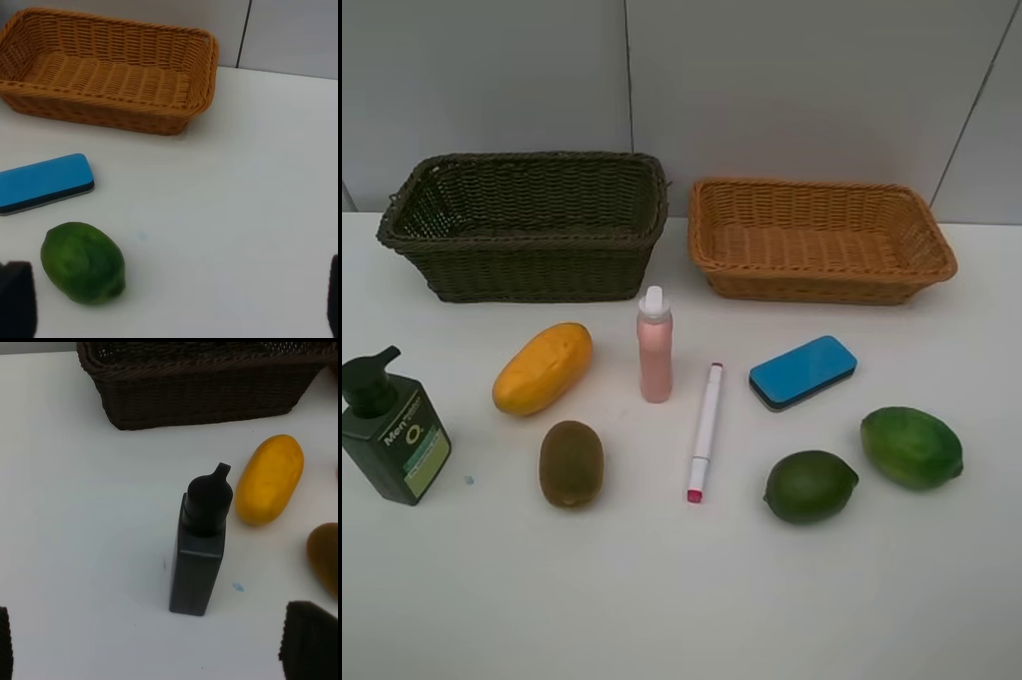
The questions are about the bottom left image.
- How far ahead of your fingertips is the yellow mango at pixel (269, 479), counting only the way the gripper faces? No need to be exact. Spell it out.
- two hundred fifty-two millimetres
- Let me know the depth of the brown kiwi at pixel (333, 561). No need to be exact. Spell it out.
- three hundred nineteen millimetres
- Is the dark green pump bottle at pixel (199, 546) still farther away than 75 millimetres along the line the tool tip is pointing?
- yep
- State the lateral offset of the brown kiwi at pixel (333, 561) with respect to the gripper tips. No need to be exact. Spell it out.
- one hundred eighty-three millimetres right
